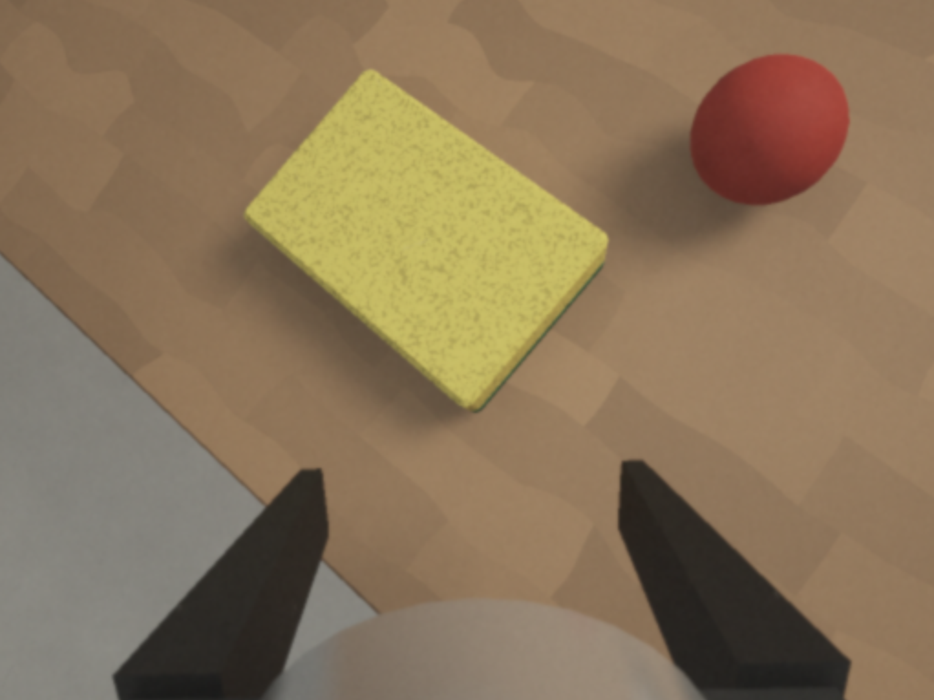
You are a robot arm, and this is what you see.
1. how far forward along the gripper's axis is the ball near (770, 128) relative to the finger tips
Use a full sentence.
The gripper's remaining advance to be level with the ball near (770, 128) is 5.6cm.
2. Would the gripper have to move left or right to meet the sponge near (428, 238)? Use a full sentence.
The lateral correction needed for the sponge near (428, 238) is to the left.
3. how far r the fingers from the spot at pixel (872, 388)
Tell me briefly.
Distance from the fingertips to the spot at pixel (872, 388): 13.5cm.
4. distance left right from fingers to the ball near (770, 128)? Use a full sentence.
The sideways correction needed to align the end effector with the ball near (770, 128) is 8.1cm right.
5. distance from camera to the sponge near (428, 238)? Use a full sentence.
The picture puts the sponge near (428, 238) at a depth of 19.4cm.
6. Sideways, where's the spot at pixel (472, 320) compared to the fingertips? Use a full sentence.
The horizontal offset in the image from the tool tip to the spot at pixel (472, 320) is 0.1cm right.
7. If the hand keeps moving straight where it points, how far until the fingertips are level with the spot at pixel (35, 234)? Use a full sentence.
Along the gripper's pointing direction, the spot at pixel (35, 234) lies ahead of the fingertips by 13.7cm.
